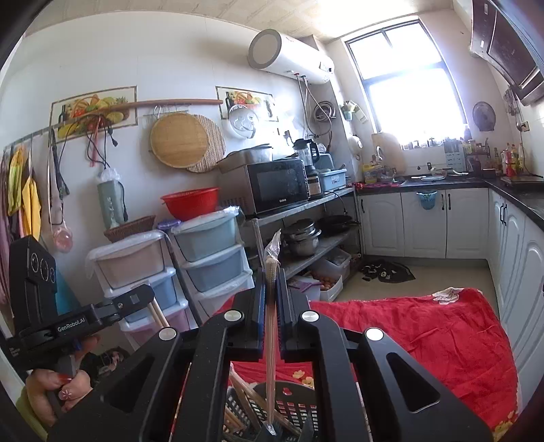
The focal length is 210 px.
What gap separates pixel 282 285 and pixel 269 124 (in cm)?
173.8

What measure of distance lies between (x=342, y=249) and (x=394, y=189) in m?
0.71

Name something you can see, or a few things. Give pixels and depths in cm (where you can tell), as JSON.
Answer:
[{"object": "red blanket", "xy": [425, 333], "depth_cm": 30.6}, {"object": "pots", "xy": [302, 238], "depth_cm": 131.5}, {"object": "basket", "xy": [292, 406]}]

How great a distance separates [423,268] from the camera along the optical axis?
1.44 meters

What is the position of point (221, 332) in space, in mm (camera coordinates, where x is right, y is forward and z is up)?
(-18, 68, -40)

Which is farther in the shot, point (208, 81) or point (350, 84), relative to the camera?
point (350, 84)

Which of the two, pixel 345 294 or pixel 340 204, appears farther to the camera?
pixel 340 204

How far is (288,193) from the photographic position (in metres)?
1.18

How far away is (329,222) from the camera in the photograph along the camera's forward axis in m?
1.80

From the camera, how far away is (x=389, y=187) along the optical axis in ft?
5.05

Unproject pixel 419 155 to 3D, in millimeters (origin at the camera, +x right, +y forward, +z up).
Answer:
(1539, 1663, 708)

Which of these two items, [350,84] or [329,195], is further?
[350,84]

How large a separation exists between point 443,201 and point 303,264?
1.22 meters

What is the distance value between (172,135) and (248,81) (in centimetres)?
89.3

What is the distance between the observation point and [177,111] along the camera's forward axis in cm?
109.4

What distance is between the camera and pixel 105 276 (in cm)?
63.9

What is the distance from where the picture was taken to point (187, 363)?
0.06 metres

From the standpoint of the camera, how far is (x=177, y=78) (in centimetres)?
106.7
